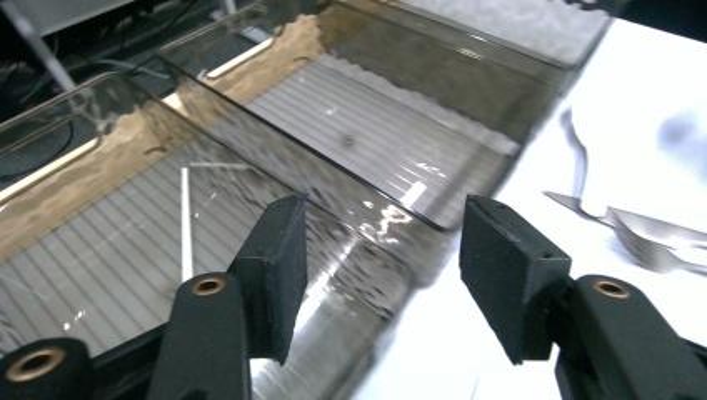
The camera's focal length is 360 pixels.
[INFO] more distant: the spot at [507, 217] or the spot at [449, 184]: the spot at [449, 184]
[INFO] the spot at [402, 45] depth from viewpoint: 323 mm
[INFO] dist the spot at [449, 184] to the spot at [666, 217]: 168 mm
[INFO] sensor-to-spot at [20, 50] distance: 1328 mm
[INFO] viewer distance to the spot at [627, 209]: 283 mm
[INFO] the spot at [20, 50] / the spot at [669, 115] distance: 1879 mm
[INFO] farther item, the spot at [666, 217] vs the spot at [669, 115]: the spot at [669, 115]
